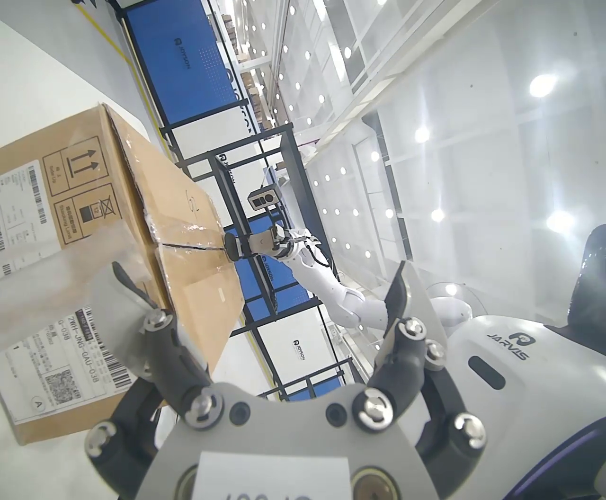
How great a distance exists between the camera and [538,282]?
13.176 ft

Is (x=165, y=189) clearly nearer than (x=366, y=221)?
Yes

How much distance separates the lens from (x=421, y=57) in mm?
4126

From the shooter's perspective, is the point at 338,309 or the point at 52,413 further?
the point at 338,309

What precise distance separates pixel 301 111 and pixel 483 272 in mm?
5640

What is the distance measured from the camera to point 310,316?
3431 millimetres

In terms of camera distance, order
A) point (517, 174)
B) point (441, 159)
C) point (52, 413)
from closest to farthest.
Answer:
1. point (52, 413)
2. point (517, 174)
3. point (441, 159)

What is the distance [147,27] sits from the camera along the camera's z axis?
8.062ft

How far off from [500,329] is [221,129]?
10.639ft

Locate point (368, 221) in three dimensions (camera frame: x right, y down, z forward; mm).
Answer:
(2076, -865, 5985)

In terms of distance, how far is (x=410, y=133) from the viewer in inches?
189.45

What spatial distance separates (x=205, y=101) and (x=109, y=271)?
3.40 metres

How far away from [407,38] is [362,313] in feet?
17.45

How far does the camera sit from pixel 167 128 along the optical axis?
8.933 ft

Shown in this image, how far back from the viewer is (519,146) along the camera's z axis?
376.6 centimetres

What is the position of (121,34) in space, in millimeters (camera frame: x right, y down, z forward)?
(-1935, -2534, 2341)

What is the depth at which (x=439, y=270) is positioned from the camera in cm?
539.7

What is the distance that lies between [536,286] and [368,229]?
11.795 feet

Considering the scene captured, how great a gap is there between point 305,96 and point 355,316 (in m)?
6.22

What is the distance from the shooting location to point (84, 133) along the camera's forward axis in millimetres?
159

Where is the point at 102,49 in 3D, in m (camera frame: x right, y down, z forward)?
(-1.671, -1.817, 1.805)

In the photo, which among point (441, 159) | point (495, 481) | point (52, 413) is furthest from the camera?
point (441, 159)
